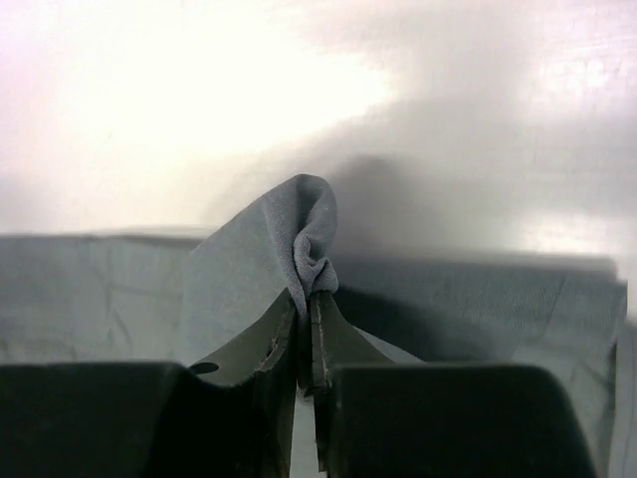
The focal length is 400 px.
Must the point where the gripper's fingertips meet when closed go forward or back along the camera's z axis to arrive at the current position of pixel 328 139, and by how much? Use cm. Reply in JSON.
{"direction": "forward", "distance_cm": 4.9}

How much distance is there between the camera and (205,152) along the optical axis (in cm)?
22.9

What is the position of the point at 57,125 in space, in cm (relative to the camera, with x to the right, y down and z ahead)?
(-18.0, -7.9, 26.6)

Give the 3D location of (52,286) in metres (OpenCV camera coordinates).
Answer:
(-0.223, 0.037, 0.324)

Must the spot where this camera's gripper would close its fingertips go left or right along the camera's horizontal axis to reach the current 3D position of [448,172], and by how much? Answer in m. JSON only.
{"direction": "right", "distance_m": 0.065}

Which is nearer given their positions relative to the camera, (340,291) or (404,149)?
(404,149)

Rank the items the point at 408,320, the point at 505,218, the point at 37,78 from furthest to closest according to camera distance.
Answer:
the point at 37,78, the point at 408,320, the point at 505,218

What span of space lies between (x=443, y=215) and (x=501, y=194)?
0.03 m

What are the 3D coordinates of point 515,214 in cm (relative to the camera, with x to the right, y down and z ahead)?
(8.9, -1.3, 18.0)

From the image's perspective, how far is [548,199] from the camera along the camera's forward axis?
0.17 m

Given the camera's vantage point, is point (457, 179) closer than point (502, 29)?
No

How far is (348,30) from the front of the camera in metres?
0.18

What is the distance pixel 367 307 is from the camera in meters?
0.23

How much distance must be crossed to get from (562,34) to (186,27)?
0.576ft

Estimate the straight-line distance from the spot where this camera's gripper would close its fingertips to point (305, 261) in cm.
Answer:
2.0

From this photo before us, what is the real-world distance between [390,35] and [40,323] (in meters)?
0.36

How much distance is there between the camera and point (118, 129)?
247 mm

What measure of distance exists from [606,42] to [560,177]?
0.05 metres

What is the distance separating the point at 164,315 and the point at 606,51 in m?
0.28

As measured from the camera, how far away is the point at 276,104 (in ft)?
0.66

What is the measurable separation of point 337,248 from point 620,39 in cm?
14.8

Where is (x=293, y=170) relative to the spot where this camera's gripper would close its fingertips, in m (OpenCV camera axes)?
(-0.010, -0.057, 0.063)

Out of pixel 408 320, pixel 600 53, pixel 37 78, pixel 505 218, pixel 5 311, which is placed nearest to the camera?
pixel 600 53

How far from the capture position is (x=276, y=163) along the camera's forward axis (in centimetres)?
21.4

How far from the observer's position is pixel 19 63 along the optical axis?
0.844 ft

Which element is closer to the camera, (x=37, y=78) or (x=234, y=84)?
(x=234, y=84)

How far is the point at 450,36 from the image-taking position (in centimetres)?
16.3
